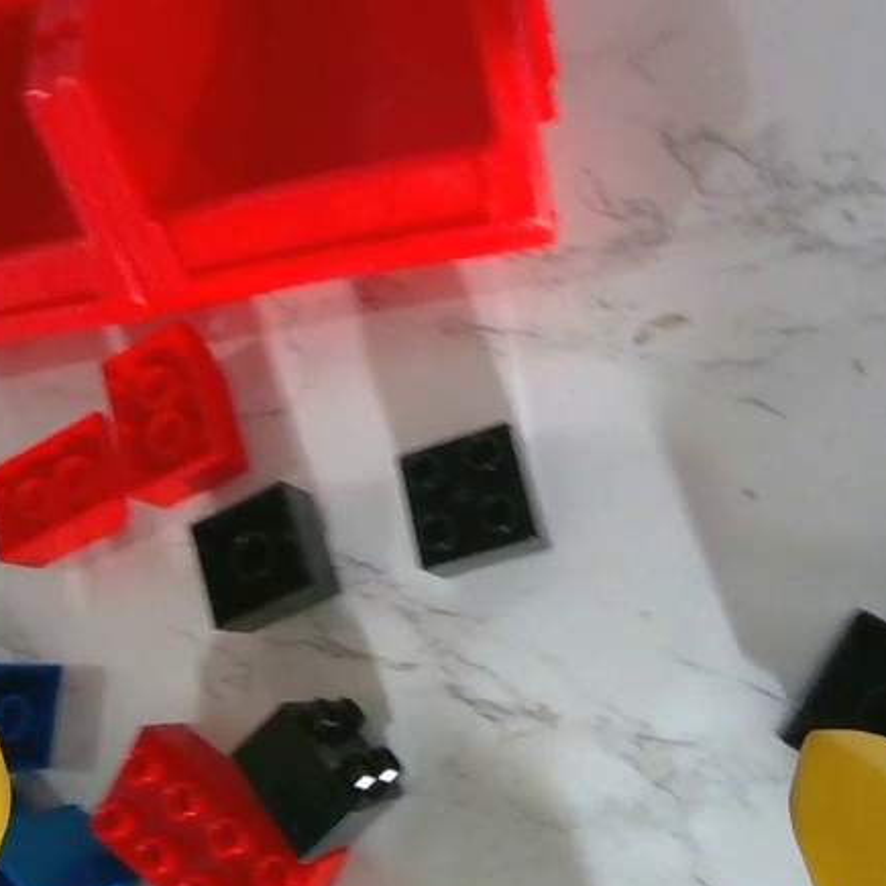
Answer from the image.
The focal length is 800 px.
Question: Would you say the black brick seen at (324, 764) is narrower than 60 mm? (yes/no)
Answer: Yes.

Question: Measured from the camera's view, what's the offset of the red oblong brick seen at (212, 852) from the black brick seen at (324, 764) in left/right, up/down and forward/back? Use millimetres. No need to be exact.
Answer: Left by 29 mm, down by 27 mm and forward by 13 mm.

